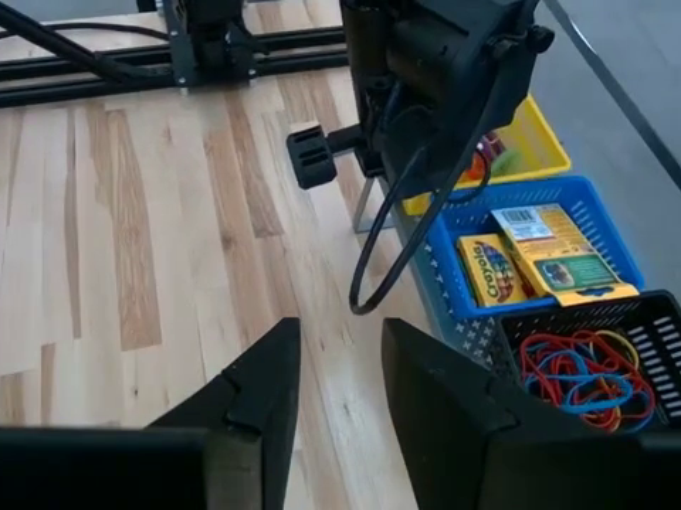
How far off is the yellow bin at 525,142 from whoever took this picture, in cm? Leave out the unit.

48.0

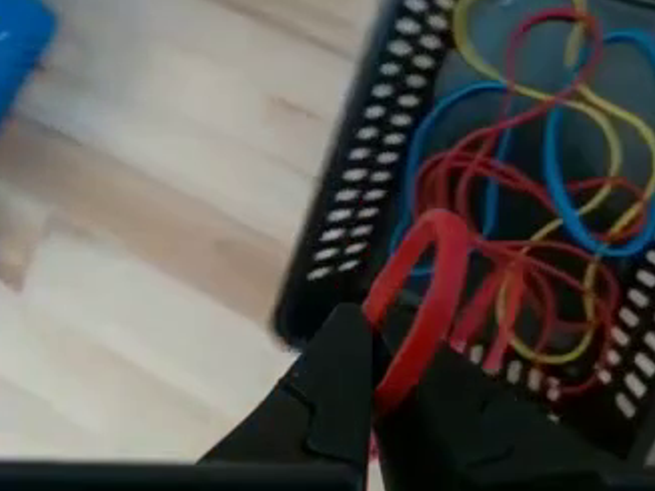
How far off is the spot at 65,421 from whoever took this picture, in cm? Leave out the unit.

30.2

